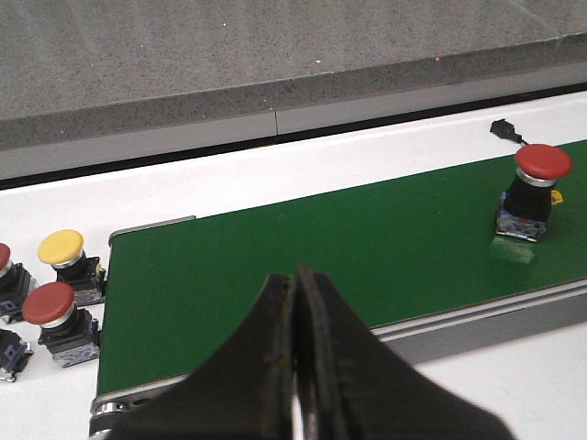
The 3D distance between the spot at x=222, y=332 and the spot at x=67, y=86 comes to 16 in.
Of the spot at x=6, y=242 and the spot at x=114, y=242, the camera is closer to the spot at x=114, y=242.
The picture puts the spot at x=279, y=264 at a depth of 15 in.
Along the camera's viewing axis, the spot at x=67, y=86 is 22 in out.
